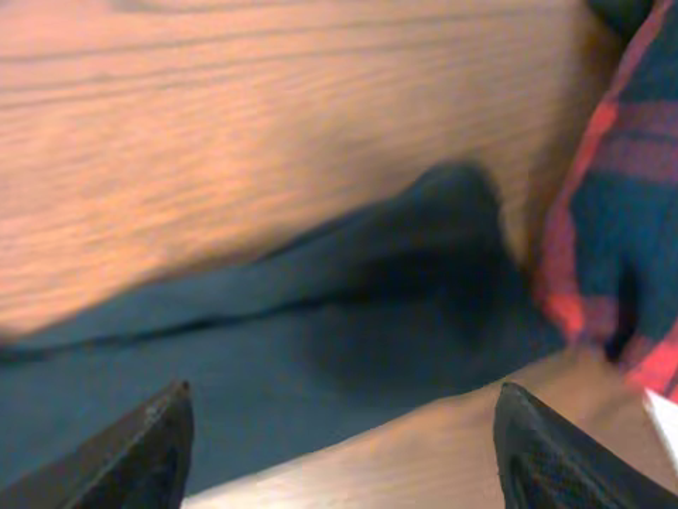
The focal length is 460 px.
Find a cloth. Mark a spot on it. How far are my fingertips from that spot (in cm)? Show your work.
Where the fingertips would meet: pixel (342, 420), depth ≈ 9.5 cm
Cloth: pixel (380, 318), depth ≈ 20.1 cm
Ahead = object depth - fingertip depth = 20.1 - 9.5 = 10.6 cm
Right of the fingertips ≈ 1.7 cm
Down from the fingertips ≈ -0.6 cm
Total distance = sqrt(ahead^2 + right^2 + down^2) = sqrt(10.6^2 + 1.7^2 + (-0.6)^2) = 10.8 cm
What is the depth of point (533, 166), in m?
0.215
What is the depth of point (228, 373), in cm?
20.1
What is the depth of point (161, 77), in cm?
24.7
